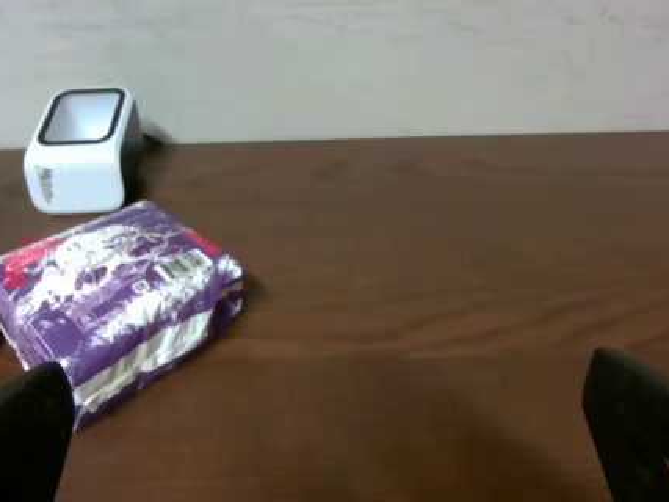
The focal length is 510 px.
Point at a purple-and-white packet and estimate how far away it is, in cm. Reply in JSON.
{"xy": [115, 295], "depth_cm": 28.1}
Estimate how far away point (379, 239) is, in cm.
42.7
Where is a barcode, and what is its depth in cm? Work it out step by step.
Position in the image: (188, 261)
Opposite edges: (162, 274), (203, 256)
Span in the image = √((203 - 162)² + (274 - 256)²) = 45 px
Physical span ≈ 2.8 cm
Depth = focal length × physical span / span in the image = 510 × 2.8 / 45 = 31.7 cm
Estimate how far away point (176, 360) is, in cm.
30.3
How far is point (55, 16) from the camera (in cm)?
53.9
